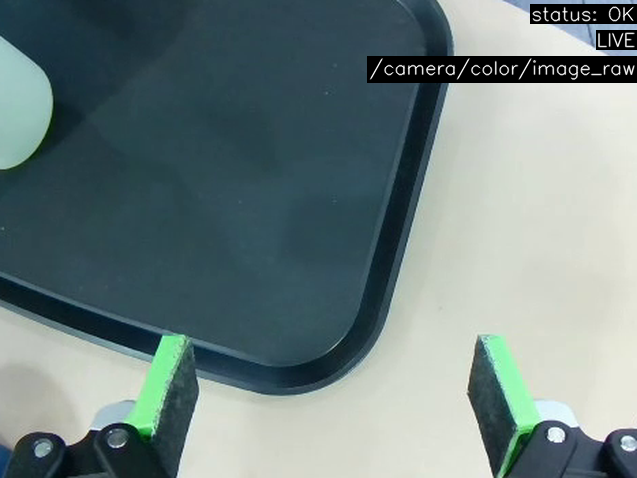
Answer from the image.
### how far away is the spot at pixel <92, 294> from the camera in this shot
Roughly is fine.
Around 268 mm

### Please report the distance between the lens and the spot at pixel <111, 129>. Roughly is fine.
Around 271 mm

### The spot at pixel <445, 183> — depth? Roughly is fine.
Around 292 mm

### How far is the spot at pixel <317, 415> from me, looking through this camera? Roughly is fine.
Around 282 mm

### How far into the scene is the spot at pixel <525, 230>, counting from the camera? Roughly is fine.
Around 296 mm

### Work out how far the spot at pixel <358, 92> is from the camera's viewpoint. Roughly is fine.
Around 283 mm

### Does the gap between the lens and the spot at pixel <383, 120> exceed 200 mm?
Yes

